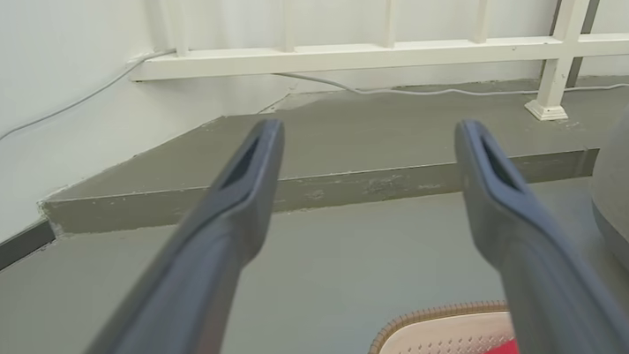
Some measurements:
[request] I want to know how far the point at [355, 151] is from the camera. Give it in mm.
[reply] 830 mm
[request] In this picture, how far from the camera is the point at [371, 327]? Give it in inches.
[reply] 24.6 in
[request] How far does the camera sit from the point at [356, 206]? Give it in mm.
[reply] 810 mm
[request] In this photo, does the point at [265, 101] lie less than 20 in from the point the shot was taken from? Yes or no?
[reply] no
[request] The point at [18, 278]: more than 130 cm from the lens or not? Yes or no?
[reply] no
